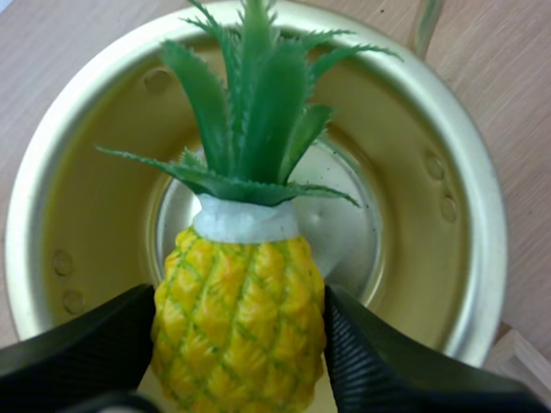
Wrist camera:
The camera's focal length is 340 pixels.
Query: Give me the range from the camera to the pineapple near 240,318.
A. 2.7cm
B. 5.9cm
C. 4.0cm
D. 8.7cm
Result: D. 8.7cm
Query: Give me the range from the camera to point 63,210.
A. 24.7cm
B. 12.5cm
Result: B. 12.5cm
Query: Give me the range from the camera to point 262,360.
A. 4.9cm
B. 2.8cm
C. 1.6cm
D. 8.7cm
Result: D. 8.7cm
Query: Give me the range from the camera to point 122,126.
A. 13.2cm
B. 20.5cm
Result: A. 13.2cm
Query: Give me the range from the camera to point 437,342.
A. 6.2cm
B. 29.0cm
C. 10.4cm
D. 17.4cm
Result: C. 10.4cm
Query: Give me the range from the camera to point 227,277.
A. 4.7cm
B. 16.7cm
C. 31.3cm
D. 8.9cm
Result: D. 8.9cm
